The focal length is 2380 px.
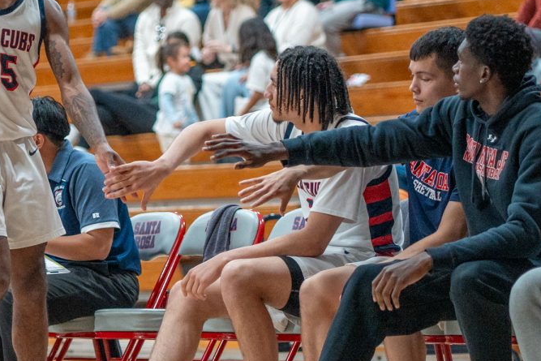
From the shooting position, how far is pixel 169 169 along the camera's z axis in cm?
708

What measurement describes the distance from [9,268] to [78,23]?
1485 cm

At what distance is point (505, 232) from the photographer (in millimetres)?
6076

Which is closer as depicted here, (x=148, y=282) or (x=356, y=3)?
(x=148, y=282)

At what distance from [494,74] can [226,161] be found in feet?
25.5

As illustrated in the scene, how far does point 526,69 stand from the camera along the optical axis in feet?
21.6

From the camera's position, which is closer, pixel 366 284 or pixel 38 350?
pixel 366 284

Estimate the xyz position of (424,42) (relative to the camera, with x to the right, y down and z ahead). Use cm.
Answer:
(49, -44, 764)

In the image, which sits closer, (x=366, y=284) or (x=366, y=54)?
(x=366, y=284)

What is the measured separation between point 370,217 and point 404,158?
761 millimetres

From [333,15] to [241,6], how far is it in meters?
0.90

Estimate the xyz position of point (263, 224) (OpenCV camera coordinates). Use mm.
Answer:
(-26, 155, 8435)

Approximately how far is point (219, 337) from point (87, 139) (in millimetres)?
835

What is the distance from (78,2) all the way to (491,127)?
55.4 feet

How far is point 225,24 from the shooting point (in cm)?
1661

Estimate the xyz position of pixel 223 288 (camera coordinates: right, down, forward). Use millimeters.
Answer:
(-138, 317, 7001)

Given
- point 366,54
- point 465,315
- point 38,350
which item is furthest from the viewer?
point 366,54

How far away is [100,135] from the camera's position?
718 centimetres

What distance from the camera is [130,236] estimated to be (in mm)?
8818

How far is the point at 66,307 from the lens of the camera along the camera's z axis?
8262 millimetres

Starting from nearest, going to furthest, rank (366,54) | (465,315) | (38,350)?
1. (465,315)
2. (38,350)
3. (366,54)

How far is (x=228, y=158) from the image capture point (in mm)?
14045

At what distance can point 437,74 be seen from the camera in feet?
25.0
